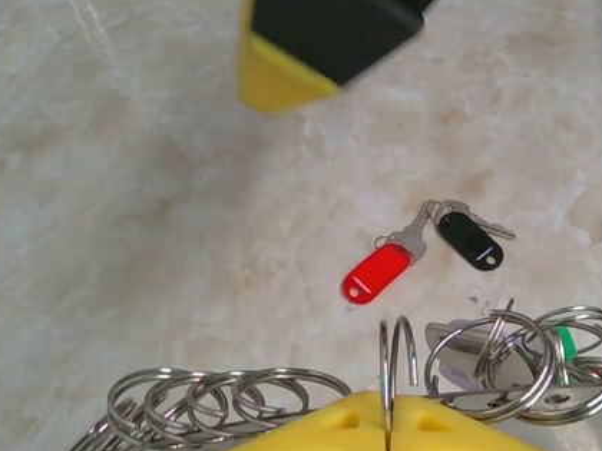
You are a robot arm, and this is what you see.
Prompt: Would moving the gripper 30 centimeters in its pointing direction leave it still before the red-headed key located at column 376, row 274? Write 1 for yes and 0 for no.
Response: 0

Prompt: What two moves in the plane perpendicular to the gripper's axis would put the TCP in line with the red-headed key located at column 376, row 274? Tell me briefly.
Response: Go 1 centimeter left and 11 centimeters down.

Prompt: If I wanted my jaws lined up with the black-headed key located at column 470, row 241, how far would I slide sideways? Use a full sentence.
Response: Lining my fingers up with the black-headed key located at column 470, row 241 takes a sideways move of 5 centimeters right.

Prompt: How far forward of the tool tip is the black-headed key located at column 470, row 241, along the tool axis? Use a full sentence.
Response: Projected onto the approach axis, the distance from the fingertips to the black-headed key located at column 470, row 241 comes to 24 centimeters.

